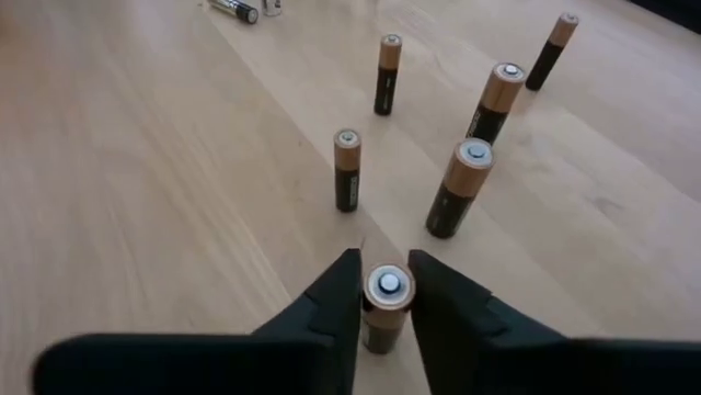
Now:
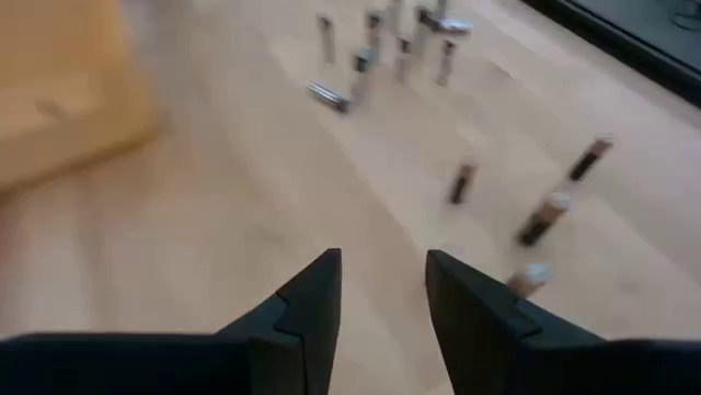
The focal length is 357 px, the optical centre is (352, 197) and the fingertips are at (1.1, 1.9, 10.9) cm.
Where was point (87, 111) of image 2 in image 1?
out of view
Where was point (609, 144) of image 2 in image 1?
[572, 27]
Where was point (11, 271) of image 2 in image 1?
out of view
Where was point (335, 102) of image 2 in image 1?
[236, 9]
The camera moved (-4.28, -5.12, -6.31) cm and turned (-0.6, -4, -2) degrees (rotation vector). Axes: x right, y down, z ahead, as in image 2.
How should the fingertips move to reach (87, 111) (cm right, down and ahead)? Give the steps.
In image 1: out of view, so can't triangulate
Depth: about 24.8 cm
Right of the camera: about -18.7 cm
Down from the camera: about -6.1 cm
Offset = (right, down, depth) - fingertips = (-18.7, -6.1, 24.8) - (1.1, 1.9, 10.9) = (-19.8, -8.0, 13.9) cm
Between the fingers? no
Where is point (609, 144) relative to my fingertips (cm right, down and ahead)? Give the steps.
In image 1: (572, 27)
Lens distortion: small
Corrected for the turn = (572, 27) rotated by (0.6, 4, 2) degrees = (616, 23)
Disparity in y = 23 - 144 = -121 px
Pixels from centre = 23 - 197 = -174 px
Depth = (focal length * move down - pixels from centre * move ahead) / disparity = (357 * (-5.12) - (-174) * (-6.31)) / (-121) = (-1827.84 - 1097.94) / (-121) = -2925.78 / (-121) = 24.2 cm
Right of the camera: about 17.6 cm
Down from the camera: about -3.7 cm
Offset = (right, down, depth) - fingertips = (17.6, -3.7, 24.2) - (1.1, 1.9, 10.9) = (16.5, -5.6, 13.3) cm
Between the fingers? no
